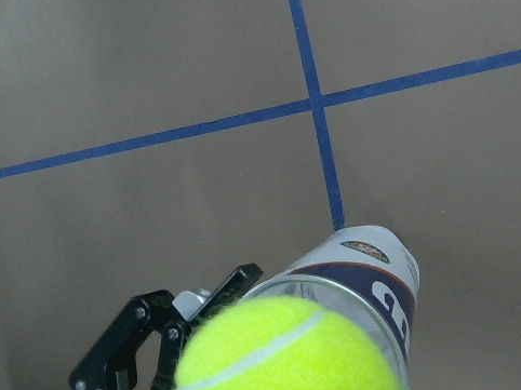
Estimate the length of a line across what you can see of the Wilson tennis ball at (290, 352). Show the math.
True span ≈ 5.4 cm
Endpoints: (184, 352), (379, 352)
Span in the image = 379 − 184 = 195 px
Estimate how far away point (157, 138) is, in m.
0.461
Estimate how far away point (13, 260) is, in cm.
51.8
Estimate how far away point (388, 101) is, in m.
0.392
